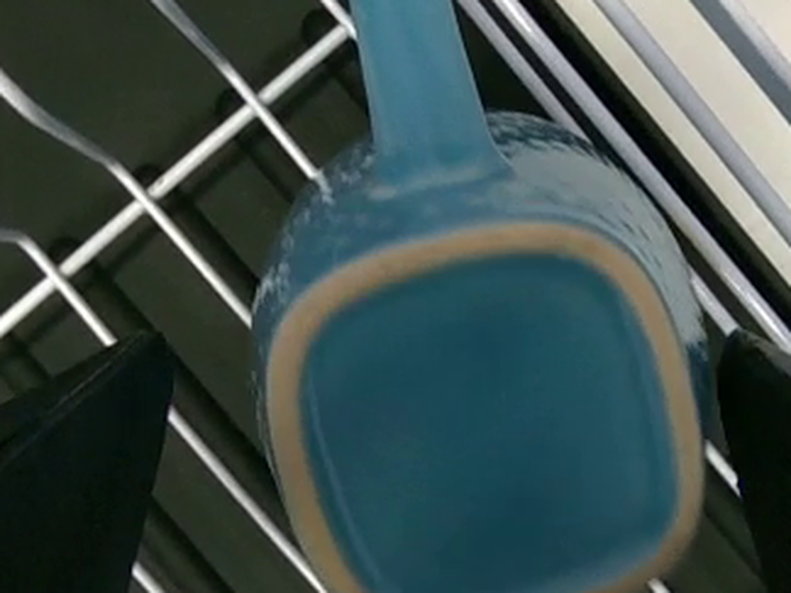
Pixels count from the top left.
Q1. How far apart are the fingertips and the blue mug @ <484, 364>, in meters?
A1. 0.036

